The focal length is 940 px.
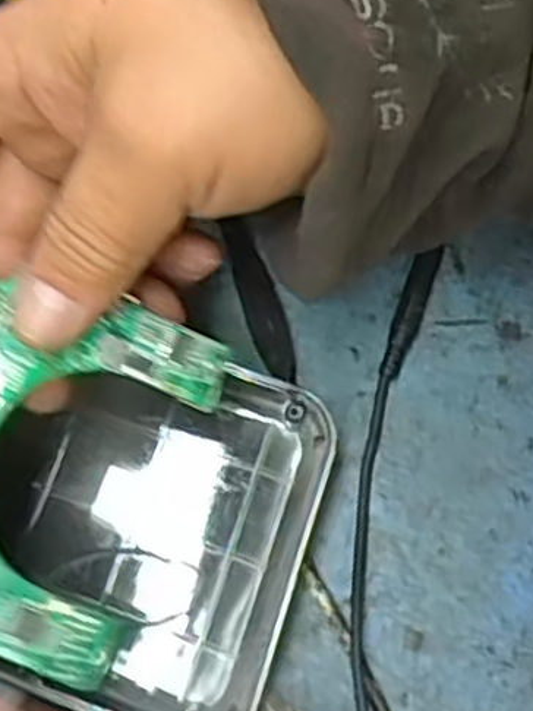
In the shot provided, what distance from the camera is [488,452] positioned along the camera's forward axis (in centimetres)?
29.1

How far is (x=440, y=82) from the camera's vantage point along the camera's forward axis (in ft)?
0.679

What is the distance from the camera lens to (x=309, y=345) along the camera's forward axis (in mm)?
302

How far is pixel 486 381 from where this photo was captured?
0.971 feet

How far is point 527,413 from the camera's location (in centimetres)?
29.3

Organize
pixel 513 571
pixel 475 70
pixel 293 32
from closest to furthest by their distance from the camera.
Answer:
pixel 293 32 < pixel 475 70 < pixel 513 571

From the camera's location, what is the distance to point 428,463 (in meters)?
0.290

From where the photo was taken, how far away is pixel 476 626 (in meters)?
0.277

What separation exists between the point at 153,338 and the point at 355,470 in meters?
0.081

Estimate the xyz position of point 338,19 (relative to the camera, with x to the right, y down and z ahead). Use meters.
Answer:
(0.015, -0.071, 0.192)

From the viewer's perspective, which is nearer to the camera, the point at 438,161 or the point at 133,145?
the point at 133,145

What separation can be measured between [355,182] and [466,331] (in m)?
0.107

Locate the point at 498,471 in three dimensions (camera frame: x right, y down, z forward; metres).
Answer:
(0.069, 0.034, 0.289)

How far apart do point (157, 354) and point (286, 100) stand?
78 mm

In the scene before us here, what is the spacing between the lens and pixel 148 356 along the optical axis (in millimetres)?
245

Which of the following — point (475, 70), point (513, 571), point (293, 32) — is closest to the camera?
point (293, 32)

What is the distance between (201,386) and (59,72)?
8.7cm

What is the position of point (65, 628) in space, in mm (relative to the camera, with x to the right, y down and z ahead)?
(-48, 65, 236)

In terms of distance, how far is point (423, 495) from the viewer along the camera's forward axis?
0.288m

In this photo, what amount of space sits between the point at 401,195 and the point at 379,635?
12.7 cm

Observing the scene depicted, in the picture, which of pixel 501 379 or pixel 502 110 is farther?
pixel 501 379

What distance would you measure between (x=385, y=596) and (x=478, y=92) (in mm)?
144
